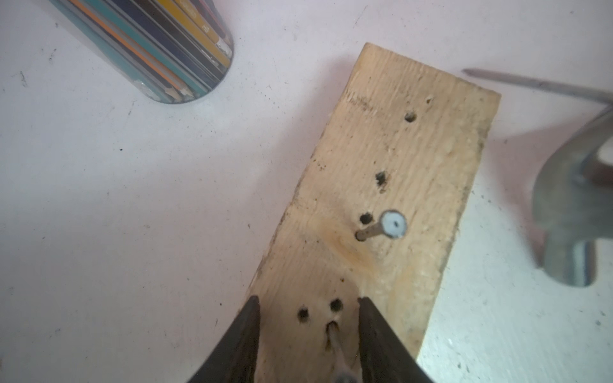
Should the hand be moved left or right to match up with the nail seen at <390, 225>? right
